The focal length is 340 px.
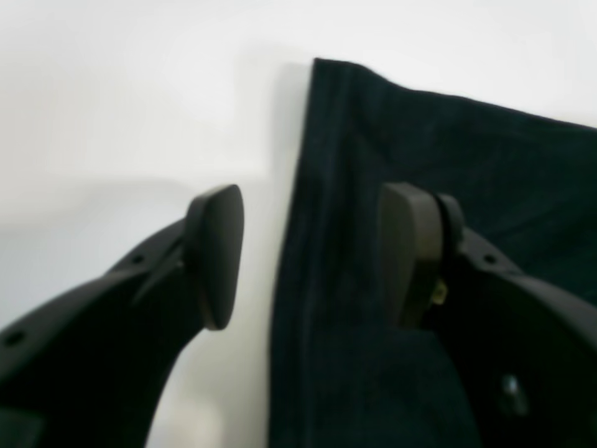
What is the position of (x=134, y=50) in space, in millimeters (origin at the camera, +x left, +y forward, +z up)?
(76, 164, 82)

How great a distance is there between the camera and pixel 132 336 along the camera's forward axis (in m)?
0.07

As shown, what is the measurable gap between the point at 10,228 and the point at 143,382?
0.12 metres

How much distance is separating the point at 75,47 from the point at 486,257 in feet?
0.64

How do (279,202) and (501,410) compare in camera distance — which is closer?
(501,410)

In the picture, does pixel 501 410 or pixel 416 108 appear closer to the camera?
pixel 501 410

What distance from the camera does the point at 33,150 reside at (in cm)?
15.5

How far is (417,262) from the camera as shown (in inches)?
3.10

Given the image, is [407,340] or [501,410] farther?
[407,340]

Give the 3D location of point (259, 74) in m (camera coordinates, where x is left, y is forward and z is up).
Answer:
(0.018, 0.161, 0.070)

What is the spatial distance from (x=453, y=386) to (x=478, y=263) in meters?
0.09

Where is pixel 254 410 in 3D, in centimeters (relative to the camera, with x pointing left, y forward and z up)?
(1.8, 13.6, -7.5)

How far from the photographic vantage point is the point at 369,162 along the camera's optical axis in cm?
14.9

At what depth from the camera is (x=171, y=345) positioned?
8.4 centimetres

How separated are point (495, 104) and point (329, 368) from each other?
14.4 cm

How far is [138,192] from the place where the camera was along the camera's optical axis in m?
0.15

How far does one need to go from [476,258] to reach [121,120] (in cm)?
15.6

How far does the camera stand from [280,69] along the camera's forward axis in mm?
162

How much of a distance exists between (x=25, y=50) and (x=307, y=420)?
0.21 m

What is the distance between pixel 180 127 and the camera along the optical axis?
6.18 inches

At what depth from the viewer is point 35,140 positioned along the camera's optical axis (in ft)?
0.51
